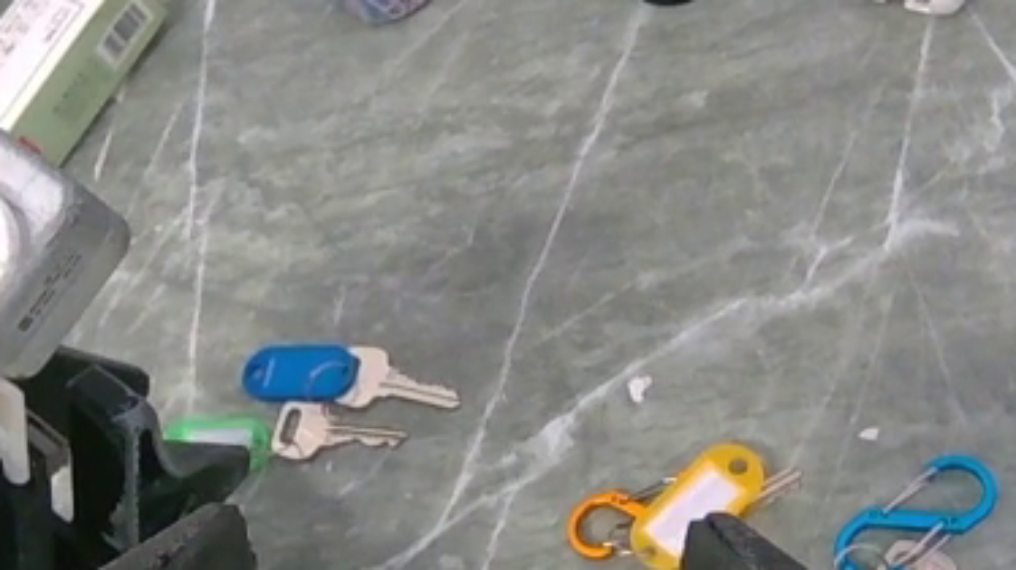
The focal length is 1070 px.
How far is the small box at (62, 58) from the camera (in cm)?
48.6
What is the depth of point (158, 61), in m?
0.508
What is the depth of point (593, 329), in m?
0.380
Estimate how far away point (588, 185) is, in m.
0.406
